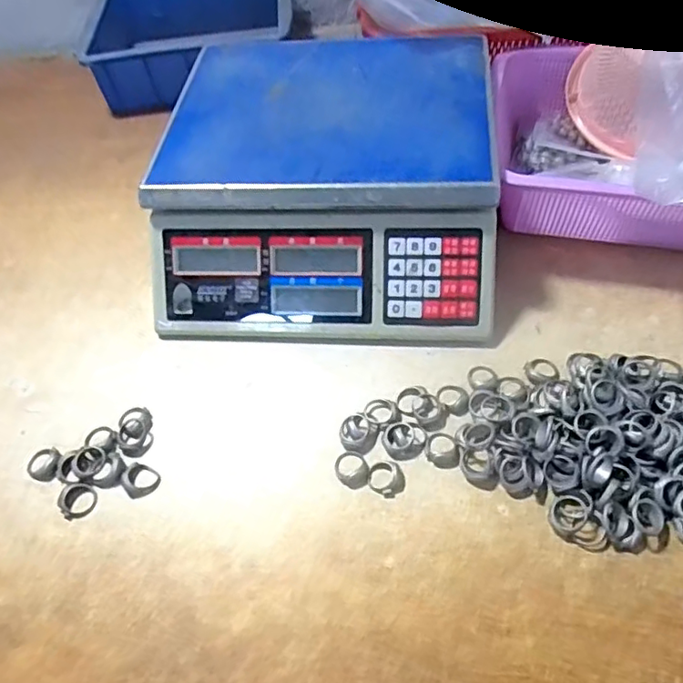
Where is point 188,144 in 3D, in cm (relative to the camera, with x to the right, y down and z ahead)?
(-12.8, -16.5, 49.2)

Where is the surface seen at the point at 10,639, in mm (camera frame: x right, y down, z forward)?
(-209, 188, 372)

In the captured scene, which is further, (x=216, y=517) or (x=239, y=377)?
(x=239, y=377)

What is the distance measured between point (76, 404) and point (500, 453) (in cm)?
32.9

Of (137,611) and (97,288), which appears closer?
(137,611)

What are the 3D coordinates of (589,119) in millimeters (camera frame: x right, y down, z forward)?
(224, -201, 533)

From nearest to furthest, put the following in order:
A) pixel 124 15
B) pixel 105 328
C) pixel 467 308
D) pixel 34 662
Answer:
pixel 34 662 < pixel 467 308 < pixel 105 328 < pixel 124 15

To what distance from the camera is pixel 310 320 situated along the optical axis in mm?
483

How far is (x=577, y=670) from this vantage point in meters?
0.337

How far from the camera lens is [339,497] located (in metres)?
0.408

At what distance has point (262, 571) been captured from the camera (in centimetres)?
38.3

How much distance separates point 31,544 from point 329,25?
2.372 feet

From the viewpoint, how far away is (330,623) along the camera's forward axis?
362 millimetres

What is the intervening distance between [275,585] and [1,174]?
54.7 cm

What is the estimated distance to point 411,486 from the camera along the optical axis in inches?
16.10

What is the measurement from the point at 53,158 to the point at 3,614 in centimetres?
47.8

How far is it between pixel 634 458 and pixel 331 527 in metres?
0.204

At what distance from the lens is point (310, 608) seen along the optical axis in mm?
367

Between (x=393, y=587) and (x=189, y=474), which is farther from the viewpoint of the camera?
(x=189, y=474)

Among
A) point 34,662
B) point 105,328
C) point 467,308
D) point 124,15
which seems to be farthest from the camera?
point 124,15

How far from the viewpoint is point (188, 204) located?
463 mm

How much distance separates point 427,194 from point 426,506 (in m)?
0.224

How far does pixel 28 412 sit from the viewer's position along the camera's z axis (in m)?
0.471
